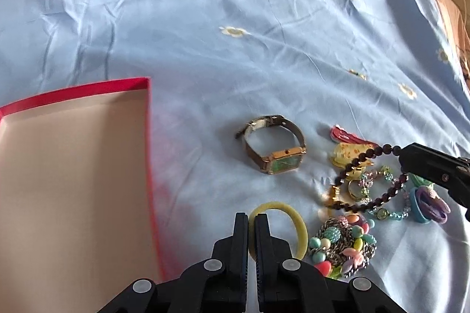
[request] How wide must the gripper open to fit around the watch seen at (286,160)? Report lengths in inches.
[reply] Something like 2.5 inches.
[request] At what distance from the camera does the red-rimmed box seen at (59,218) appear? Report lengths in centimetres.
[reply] Roughly 13.3 centimetres from the viewpoint.
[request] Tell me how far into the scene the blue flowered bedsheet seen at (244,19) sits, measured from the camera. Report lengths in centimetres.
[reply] The camera is 34.6 centimetres from the blue flowered bedsheet seen at (244,19).
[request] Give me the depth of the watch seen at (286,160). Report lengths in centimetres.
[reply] The depth is 19.3 centimetres.
